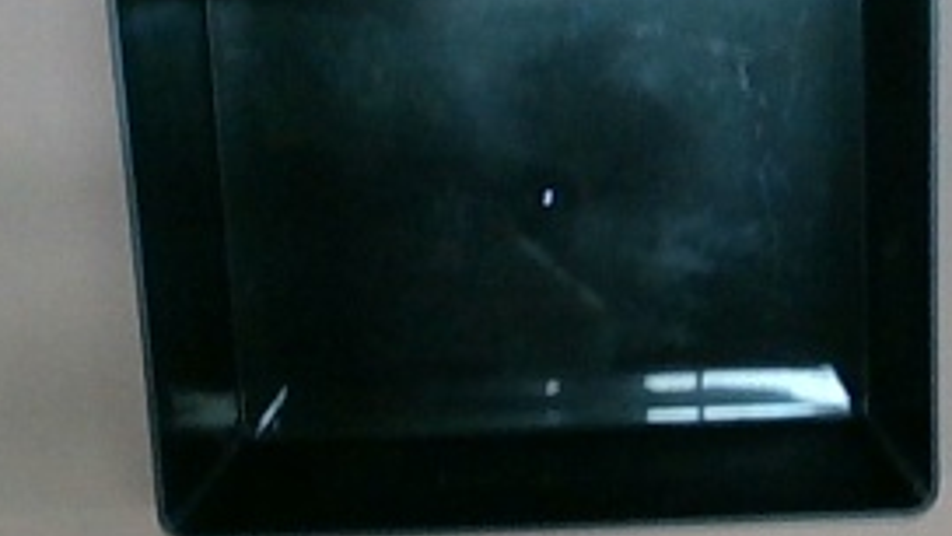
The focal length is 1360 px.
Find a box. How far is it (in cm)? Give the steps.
Location: (176, 246)
Edges: (133, 251), (937, 219)
Size in the image = √((937 - 133)² + (251 - 219)²) = 805 px
Real size ≈ 32.4 cm
Distance from the camera = focal length × real size / size in the image = 1360 × 32.4 / 805 = 54.7 cm
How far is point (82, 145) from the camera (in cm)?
63.0
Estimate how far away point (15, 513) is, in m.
0.658
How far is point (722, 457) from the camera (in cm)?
60.9
